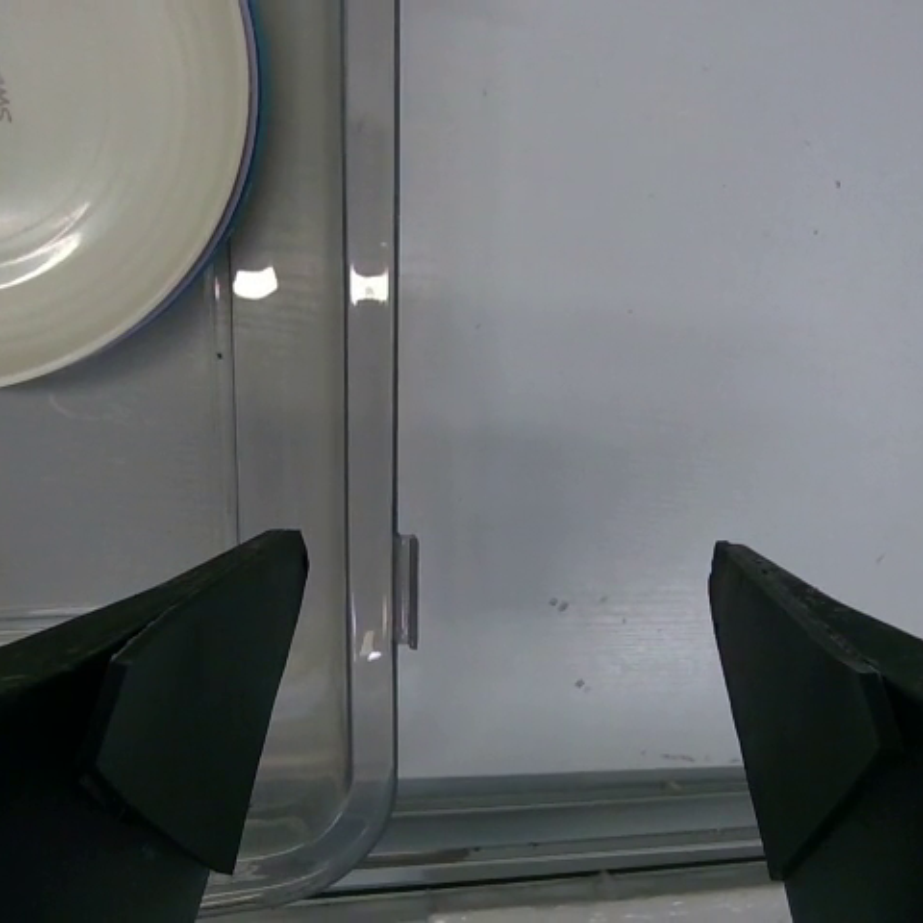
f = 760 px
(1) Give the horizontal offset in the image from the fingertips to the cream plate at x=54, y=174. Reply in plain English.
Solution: The side offset from the fingertips to the cream plate at x=54, y=174 works out to 16.1 cm left.
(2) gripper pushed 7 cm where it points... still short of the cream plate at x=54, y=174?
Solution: Yes.
